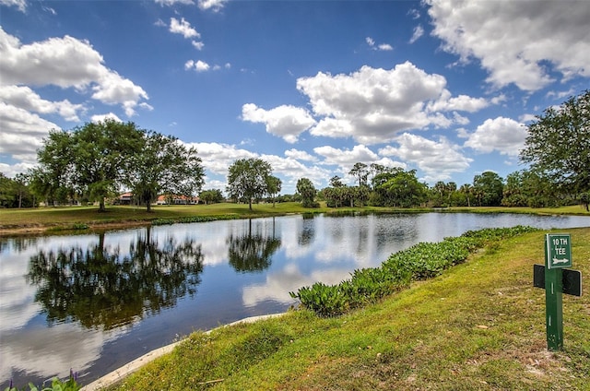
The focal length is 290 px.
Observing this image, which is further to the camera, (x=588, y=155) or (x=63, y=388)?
(x=588, y=155)

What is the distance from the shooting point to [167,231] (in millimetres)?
35375

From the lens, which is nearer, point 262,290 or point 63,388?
point 63,388

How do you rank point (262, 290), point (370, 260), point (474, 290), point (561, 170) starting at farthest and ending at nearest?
point (561, 170) → point (370, 260) → point (262, 290) → point (474, 290)

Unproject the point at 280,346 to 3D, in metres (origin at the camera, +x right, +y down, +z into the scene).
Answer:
(-0.32, 3.38, 6.61)

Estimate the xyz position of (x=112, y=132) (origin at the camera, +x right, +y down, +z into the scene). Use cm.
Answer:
(-2809, -969, 4522)

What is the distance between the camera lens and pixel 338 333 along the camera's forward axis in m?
6.50

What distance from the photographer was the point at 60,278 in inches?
583

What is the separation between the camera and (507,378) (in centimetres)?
391

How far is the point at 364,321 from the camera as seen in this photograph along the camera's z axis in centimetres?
699

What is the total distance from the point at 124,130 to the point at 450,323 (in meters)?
51.9

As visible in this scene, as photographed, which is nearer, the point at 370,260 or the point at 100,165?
the point at 370,260

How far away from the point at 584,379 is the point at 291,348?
15.0 feet

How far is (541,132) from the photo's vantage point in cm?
2233

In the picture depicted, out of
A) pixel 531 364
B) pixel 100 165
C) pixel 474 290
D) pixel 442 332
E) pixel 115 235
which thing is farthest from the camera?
pixel 100 165

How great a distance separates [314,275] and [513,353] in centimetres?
1087

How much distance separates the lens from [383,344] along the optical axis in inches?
210

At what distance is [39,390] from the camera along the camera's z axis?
611 cm

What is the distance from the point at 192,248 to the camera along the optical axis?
24.0 metres

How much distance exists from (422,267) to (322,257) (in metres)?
7.69

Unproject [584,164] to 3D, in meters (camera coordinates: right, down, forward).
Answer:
(20.01, -2.13, 20.33)

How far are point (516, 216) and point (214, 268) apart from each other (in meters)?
57.4

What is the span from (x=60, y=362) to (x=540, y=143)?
29.6m
